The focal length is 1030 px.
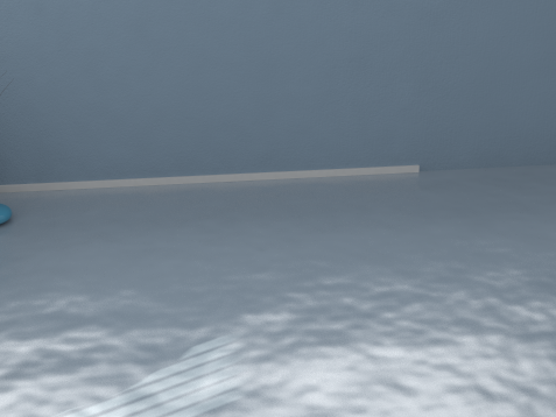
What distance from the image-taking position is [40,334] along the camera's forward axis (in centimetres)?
539

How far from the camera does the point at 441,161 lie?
7.41 meters

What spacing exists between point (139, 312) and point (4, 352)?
2.42ft

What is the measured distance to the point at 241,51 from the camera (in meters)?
6.88

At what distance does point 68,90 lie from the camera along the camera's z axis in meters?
6.84

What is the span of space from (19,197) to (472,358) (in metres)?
3.36

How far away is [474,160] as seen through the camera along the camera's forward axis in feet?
24.4

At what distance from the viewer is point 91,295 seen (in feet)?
18.9

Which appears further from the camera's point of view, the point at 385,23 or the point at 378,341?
the point at 385,23

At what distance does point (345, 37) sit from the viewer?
6.93 meters

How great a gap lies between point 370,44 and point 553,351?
2646 mm

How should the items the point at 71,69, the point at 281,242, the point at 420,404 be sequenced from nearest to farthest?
the point at 420,404 → the point at 281,242 → the point at 71,69

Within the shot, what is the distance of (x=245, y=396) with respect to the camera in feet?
16.0

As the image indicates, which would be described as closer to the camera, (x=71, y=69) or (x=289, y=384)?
(x=289, y=384)

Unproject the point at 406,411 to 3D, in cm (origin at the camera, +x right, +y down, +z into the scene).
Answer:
(59, 94, 477)

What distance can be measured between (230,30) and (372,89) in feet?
3.51

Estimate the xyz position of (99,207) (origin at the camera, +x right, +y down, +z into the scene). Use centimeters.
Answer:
(-117, -1, 683)

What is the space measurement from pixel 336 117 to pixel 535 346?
98.0 inches

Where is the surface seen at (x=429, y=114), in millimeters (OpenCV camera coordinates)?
(1068, -662, 7244)

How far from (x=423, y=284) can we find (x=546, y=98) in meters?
2.17

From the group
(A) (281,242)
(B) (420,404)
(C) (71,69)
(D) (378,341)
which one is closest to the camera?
(B) (420,404)

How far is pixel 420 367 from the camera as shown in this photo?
201 inches
